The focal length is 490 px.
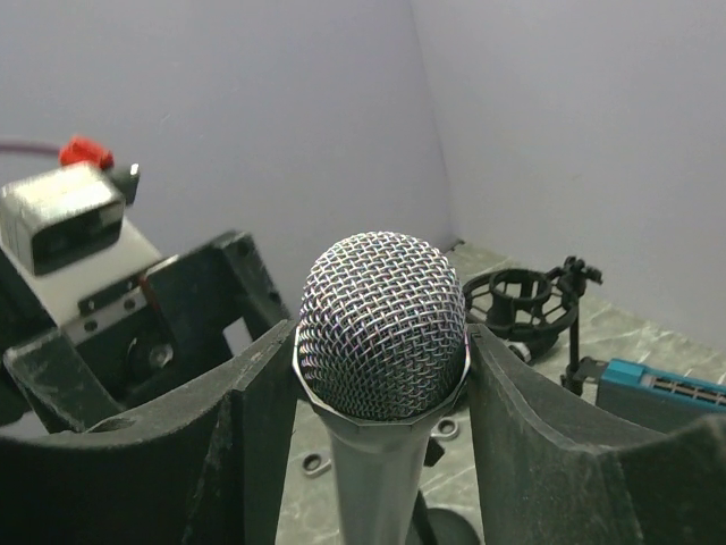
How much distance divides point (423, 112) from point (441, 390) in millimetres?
884

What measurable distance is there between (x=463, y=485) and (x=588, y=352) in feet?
0.937

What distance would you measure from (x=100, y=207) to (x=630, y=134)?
2.113 ft

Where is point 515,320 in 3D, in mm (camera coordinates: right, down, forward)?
(122, 39, 386)

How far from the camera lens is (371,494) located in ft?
0.524

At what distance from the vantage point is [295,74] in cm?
77.0

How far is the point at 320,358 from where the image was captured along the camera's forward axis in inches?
4.70

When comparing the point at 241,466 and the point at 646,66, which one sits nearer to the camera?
the point at 241,466

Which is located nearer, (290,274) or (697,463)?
(697,463)

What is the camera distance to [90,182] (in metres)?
0.222

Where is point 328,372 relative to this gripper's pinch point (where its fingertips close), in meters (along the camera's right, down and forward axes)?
(-0.014, 0.006, -0.030)

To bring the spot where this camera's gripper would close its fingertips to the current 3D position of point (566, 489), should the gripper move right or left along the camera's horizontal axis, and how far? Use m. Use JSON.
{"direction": "right", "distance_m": 0.018}

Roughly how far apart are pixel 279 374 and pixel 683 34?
62.3 cm

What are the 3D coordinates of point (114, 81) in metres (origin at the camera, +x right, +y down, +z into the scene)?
(-0.315, -0.243, 0.647)

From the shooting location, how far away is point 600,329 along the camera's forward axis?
2.498ft

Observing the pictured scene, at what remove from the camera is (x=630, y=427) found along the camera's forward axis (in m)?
0.069

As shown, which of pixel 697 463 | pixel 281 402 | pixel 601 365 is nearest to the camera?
pixel 697 463

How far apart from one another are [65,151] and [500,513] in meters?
0.243

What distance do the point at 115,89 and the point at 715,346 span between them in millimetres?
896

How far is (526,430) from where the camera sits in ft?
0.244

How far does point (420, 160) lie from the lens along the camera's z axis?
970mm

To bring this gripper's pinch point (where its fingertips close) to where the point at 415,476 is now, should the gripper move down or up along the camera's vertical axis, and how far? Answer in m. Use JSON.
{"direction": "down", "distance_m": 0.049}

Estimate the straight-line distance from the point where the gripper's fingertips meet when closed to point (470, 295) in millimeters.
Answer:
285

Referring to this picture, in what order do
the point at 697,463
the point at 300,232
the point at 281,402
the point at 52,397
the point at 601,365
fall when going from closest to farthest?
1. the point at 697,463
2. the point at 281,402
3. the point at 52,397
4. the point at 601,365
5. the point at 300,232

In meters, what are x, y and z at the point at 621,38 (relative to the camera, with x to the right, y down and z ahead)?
(0.320, -0.290, 0.581)

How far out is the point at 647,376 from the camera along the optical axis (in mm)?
356

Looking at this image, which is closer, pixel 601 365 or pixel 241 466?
pixel 241 466
